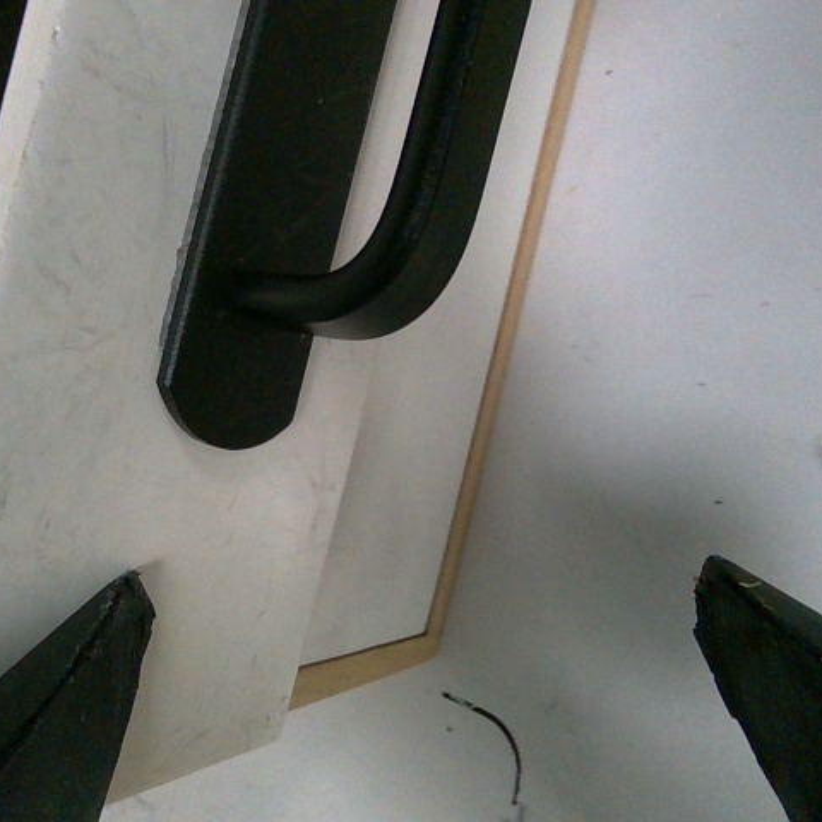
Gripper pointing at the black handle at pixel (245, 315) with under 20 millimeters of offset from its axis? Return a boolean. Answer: false
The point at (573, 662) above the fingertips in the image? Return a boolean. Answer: false
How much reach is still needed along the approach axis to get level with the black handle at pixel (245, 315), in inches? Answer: 0.7 inches
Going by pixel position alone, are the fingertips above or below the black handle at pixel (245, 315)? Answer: below
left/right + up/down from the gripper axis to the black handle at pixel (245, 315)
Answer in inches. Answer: left by 0.9 inches / up by 1.3 inches
